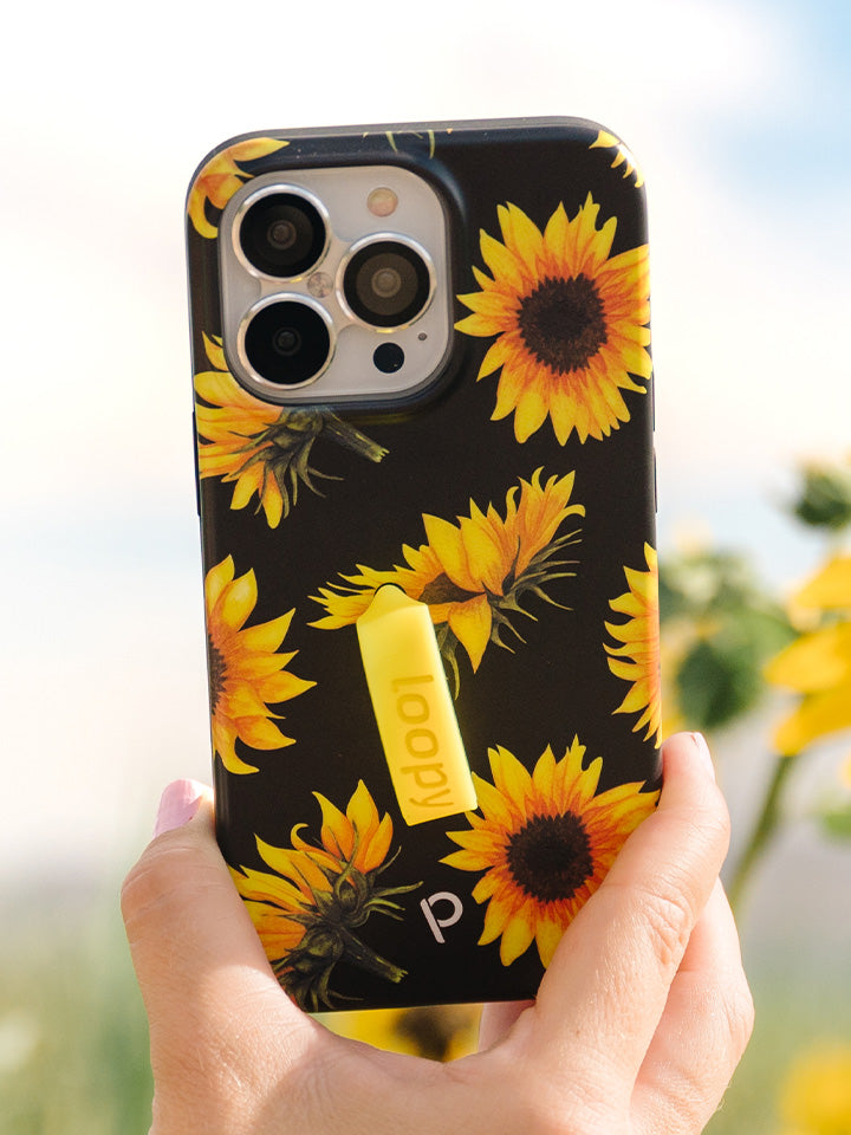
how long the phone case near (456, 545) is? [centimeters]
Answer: 14.9 centimeters
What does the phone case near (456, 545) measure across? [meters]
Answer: 0.076 meters
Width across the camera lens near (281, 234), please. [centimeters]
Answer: 1.5 centimeters
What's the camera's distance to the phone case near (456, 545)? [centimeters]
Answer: 31.1 centimeters
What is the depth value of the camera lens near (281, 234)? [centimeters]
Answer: 30.9 centimeters
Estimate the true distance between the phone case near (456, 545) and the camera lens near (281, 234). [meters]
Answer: 0.060 meters
